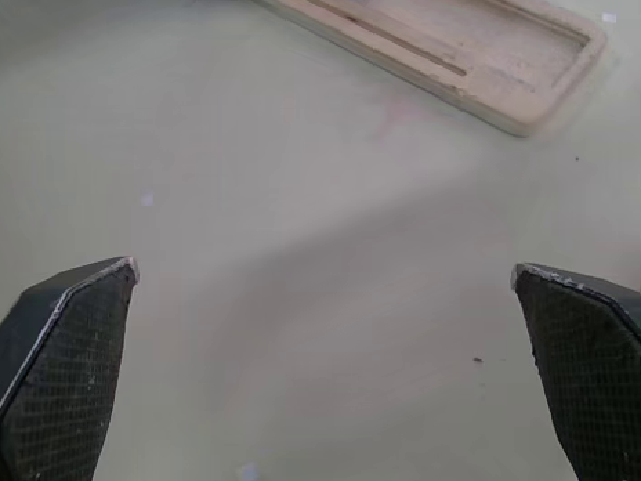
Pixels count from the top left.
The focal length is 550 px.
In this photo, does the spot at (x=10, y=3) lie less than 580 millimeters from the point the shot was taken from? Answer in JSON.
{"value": true}

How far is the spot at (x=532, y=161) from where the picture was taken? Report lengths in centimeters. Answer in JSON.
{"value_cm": 17.9}

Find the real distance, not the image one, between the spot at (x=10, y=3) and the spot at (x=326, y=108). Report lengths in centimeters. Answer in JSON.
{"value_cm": 17.4}

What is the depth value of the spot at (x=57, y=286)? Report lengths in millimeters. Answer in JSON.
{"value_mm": 74}

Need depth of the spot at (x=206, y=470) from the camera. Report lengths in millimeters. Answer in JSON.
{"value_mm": 136}

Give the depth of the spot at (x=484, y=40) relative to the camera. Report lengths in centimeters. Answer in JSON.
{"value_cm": 20.9}

